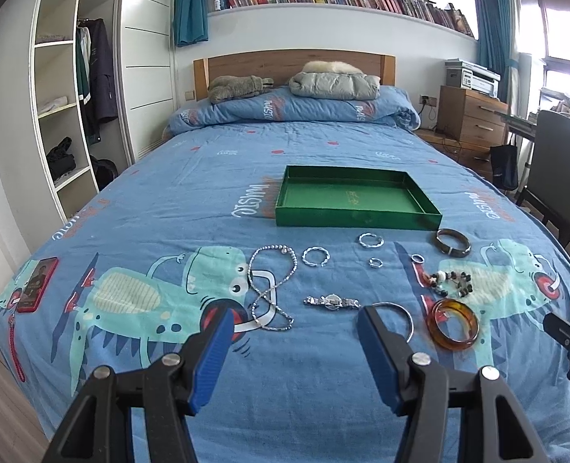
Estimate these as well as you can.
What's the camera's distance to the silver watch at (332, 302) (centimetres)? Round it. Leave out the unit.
30
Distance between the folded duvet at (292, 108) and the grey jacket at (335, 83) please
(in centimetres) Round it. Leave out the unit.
30
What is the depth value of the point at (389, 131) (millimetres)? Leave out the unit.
1252
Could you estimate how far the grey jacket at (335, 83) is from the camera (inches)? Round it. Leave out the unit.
50
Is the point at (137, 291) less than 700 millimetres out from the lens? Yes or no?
yes
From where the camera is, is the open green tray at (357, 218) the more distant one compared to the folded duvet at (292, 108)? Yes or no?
no
